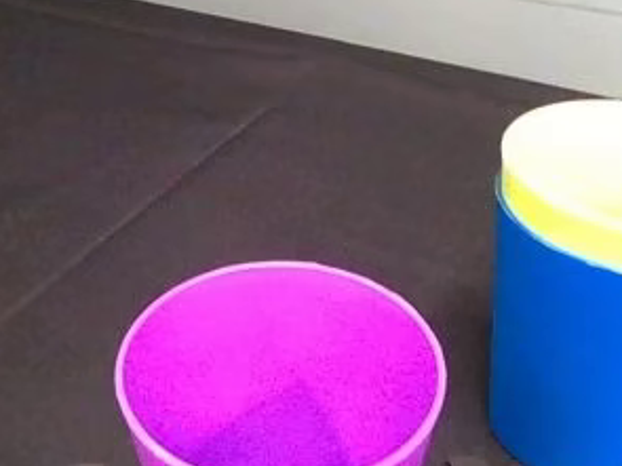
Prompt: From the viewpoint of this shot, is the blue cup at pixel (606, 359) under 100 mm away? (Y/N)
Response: N

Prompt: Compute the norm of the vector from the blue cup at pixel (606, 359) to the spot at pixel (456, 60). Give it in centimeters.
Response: approx. 59.2 cm

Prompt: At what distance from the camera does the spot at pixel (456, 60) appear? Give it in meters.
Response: approx. 0.766 m

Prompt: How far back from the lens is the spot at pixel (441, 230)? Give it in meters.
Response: approx. 0.346 m

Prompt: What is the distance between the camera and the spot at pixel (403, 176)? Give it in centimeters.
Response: approx. 38.0 cm

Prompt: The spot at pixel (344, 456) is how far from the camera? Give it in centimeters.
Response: approx. 20.8 cm

